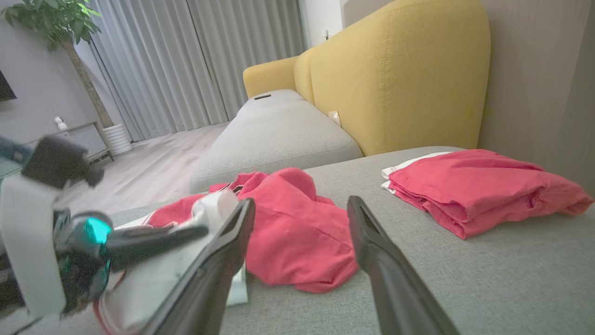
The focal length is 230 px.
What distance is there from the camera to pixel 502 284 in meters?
0.19

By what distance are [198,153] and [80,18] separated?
2.14m

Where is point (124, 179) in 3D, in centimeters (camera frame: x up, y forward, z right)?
(6.1, 201.9, -155.5)

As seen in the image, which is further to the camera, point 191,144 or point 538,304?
point 191,144

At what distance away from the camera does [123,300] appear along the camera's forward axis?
0.19 meters

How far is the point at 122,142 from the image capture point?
10.028 feet

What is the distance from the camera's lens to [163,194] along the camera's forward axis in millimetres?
1525

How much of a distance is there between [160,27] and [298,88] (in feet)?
7.97

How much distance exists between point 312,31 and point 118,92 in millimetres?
3050

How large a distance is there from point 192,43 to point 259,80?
4.603ft

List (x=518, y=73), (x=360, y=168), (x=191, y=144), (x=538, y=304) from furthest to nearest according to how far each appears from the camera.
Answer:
1. (x=191, y=144)
2. (x=518, y=73)
3. (x=360, y=168)
4. (x=538, y=304)

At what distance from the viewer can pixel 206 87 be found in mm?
3552

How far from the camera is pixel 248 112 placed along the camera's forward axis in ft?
4.73

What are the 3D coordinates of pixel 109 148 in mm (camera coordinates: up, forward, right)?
(466, 2743, -2315)

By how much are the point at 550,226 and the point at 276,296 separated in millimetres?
302

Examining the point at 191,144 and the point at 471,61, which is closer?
the point at 471,61

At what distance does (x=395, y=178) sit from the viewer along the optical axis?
0.34 meters

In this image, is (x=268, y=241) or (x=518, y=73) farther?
(x=518, y=73)

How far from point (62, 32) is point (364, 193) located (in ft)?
12.78

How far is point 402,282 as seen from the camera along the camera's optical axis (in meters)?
0.07

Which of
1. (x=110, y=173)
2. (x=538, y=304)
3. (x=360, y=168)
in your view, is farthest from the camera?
(x=110, y=173)

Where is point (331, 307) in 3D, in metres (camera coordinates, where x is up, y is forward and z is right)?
(-0.108, 0.202, 0.030)

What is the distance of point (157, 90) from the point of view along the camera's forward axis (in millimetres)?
3494
